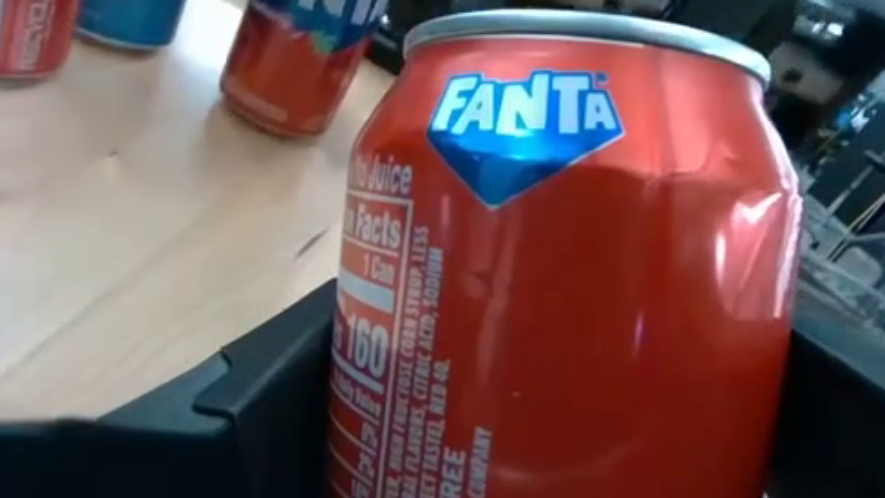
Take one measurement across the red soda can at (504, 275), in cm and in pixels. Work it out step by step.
Physical size ≈ 5.9 cm
Edges: (339, 274), (795, 277)
Size in the image = √((795 − 339)² + (277 − 274)²) = 456 px
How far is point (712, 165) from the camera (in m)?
0.067
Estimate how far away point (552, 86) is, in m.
0.068
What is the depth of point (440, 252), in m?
0.067
